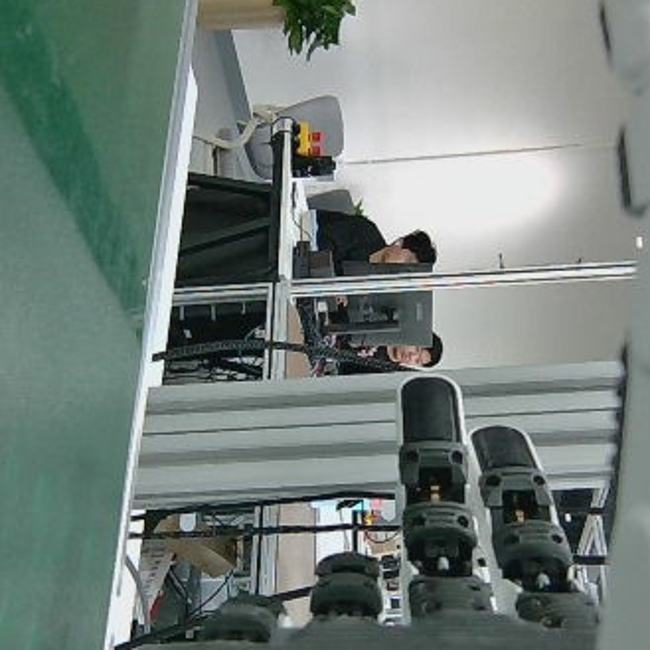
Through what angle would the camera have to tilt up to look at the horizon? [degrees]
2°
